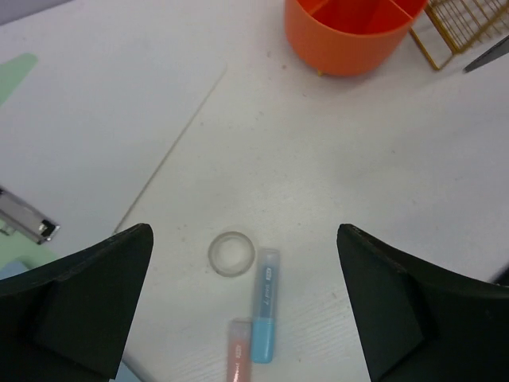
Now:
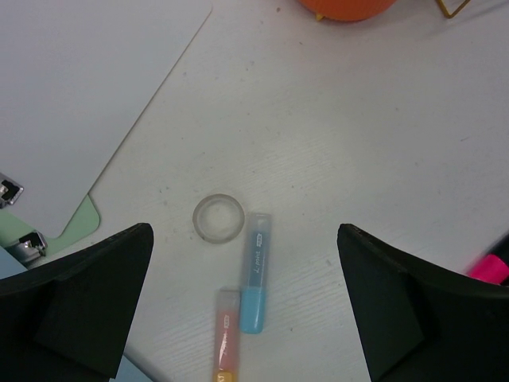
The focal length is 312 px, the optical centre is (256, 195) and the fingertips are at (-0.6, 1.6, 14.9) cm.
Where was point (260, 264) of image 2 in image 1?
[270, 296]
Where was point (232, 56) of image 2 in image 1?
[243, 107]
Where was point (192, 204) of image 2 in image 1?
[208, 240]
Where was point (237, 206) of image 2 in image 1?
[248, 242]
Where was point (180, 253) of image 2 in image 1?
[197, 286]
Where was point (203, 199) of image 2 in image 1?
[217, 236]
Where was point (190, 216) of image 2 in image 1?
[205, 252]
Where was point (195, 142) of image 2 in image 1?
[210, 184]
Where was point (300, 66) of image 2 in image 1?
[304, 115]
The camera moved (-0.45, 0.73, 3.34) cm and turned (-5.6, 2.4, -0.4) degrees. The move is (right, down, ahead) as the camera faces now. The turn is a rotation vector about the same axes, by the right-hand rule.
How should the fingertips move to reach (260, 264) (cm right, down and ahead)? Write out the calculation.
Match in image 1: (270, 296)
Lens distortion: small
Without the rotation = (270, 296) rotated by (5.6, -2.4, 0.4) degrees = (256, 263)
Shift in x = 256 - 260 = -4 px, too small to triangulate
Depth by eye ≈ 30.7 cm
Right of the camera = (x - centre x) * depth / focal length = (260 - 256) * 30.7 / 312 = 0.4 cm
Down from the camera = (y - centre y) * depth / focal length = (264 - 195) * 30.7 / 312 = 6.8 cm
Offset = (right, down, depth) - fingertips = (0.4, 6.8, 30.7) - (-0.6, 1.6, 14.9) = (1.0, 5.2, 15.8) cm
Between the fingers? no
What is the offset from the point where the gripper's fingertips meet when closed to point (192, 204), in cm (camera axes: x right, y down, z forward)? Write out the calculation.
Match in image 1: (208, 240)
Lens distortion: small
Without the rotation = (208, 240) rotated by (5.6, -2.4, 0.4) degrees = (195, 209)
Shift in y = 209 - 204 = 5 px, too small to triangulate
Depth by eye ≈ 32.5 cm
Right of the camera = (x - centre x) * depth / focal length = (192 - 256) * 32.5 / 312 = -6.7 cm
Down from the camera = (y - centre y) * depth / focal length = (204 - 195) * 32.5 / 312 = 0.9 cm
Offset = (right, down, depth) - fingertips = (-6.7, 0.9, 32.5) - (-0.6, 1.6, 14.9) = (-6.1, -0.7, 17.6) cm
Between the fingers? no
